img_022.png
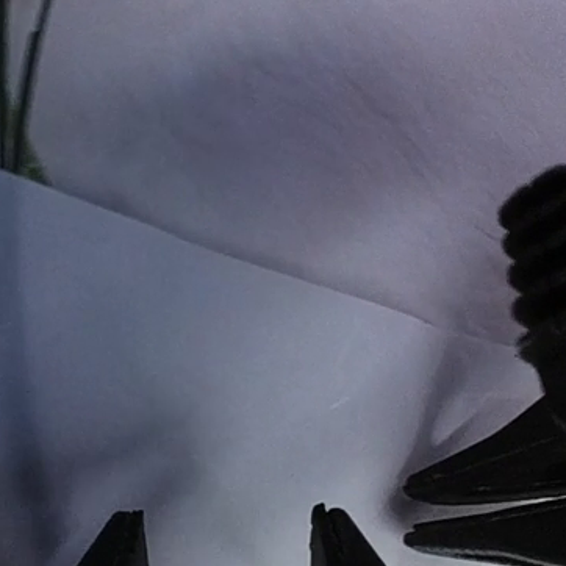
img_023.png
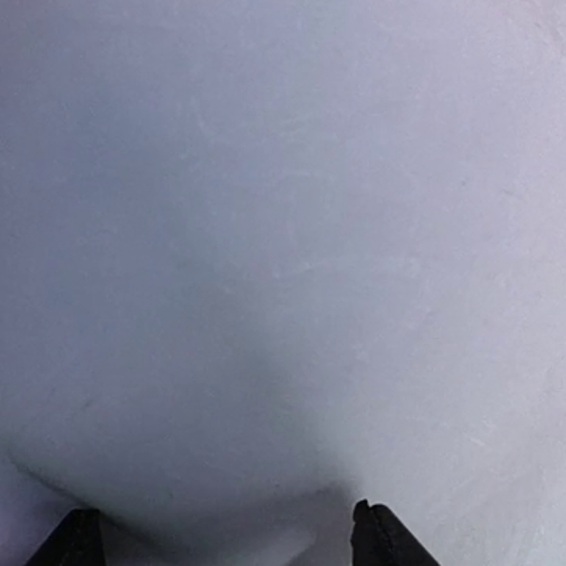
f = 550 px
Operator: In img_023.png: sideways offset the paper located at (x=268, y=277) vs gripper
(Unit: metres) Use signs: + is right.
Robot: 0.008
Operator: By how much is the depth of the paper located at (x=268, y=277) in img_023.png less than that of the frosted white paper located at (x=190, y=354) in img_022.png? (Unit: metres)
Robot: 0.038
